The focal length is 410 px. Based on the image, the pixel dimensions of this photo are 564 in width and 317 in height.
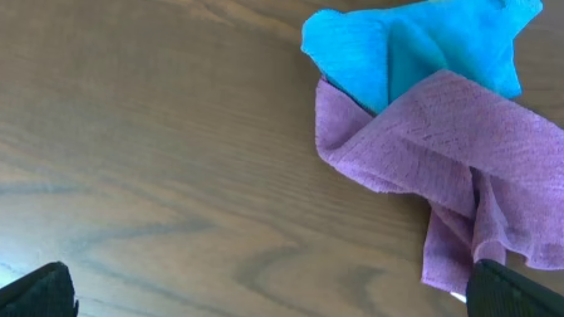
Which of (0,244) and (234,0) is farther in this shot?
(234,0)

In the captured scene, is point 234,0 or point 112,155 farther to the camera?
point 234,0

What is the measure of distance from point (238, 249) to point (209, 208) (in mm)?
43

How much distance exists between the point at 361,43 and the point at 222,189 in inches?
6.72

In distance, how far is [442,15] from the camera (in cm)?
39.0

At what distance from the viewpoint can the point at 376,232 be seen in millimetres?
378

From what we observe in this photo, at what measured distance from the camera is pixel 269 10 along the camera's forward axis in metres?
0.386

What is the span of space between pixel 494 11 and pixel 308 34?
0.564 ft

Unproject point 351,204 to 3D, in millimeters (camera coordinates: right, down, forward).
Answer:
(62, 41, 376)

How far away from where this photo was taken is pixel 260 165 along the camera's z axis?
36.2cm

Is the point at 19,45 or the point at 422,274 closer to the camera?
the point at 19,45

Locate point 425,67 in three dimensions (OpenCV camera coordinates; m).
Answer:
(0.134, -0.086, 0.385)

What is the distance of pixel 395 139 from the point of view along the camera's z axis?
1.079 feet

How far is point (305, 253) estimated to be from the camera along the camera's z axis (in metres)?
0.360

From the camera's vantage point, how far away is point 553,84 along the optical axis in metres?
0.450

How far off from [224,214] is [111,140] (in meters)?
0.114

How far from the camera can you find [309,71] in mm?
386

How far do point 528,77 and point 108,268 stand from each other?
1.493 ft

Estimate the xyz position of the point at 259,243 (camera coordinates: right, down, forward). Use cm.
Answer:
(-2.0, 7.2, 35.1)

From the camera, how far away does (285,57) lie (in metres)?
0.383

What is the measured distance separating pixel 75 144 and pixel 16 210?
0.068 m
